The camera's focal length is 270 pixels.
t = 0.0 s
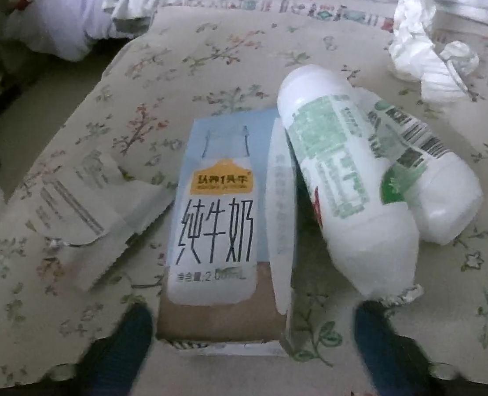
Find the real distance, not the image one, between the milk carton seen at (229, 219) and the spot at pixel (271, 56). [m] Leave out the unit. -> 0.181
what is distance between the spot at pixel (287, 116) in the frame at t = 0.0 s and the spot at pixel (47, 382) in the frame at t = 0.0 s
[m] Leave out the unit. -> 0.135
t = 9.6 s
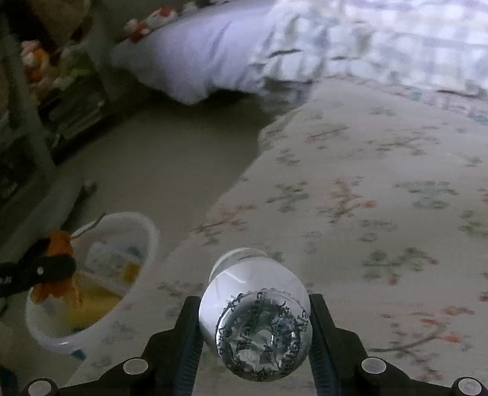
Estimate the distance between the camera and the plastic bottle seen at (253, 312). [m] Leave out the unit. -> 0.087
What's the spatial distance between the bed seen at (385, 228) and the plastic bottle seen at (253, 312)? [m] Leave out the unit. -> 0.171
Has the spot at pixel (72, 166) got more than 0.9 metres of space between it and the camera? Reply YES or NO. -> YES
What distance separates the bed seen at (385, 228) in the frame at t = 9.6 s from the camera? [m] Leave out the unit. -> 0.222
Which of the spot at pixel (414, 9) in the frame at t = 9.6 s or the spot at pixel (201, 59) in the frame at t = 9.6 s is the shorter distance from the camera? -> spot at pixel (414, 9) in the frame at t = 9.6 s
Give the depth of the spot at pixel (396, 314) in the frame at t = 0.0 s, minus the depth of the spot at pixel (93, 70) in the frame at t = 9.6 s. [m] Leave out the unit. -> -1.223
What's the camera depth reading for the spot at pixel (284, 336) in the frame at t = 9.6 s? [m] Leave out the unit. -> 0.084
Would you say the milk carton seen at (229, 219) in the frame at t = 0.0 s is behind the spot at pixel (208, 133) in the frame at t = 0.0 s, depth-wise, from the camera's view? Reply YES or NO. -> NO
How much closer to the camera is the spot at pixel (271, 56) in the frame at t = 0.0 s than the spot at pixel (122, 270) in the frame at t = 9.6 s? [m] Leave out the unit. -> 0.104
